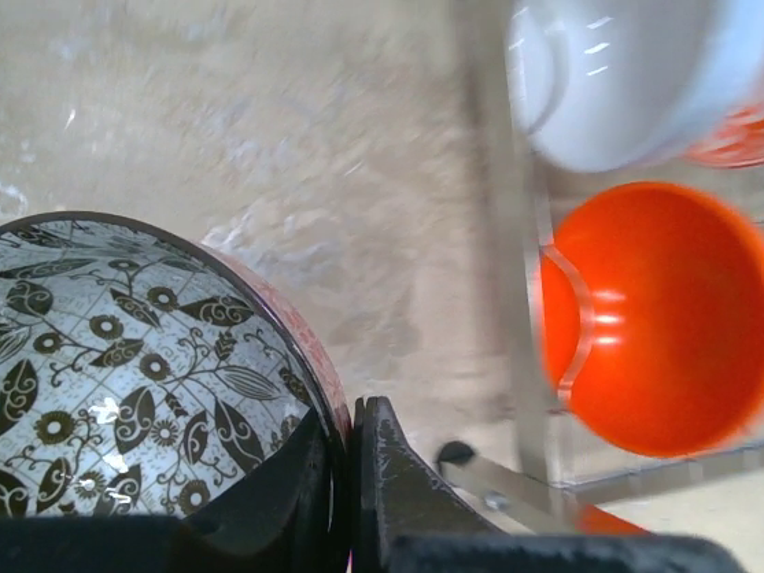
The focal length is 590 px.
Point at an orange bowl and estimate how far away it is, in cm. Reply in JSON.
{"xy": [670, 303], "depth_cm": 24.8}
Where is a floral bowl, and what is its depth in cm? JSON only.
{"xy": [117, 373], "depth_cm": 15.6}
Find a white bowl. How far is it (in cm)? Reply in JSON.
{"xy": [641, 51], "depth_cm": 24.1}
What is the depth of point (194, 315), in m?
0.15
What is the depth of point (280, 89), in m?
0.29
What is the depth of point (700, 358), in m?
0.23
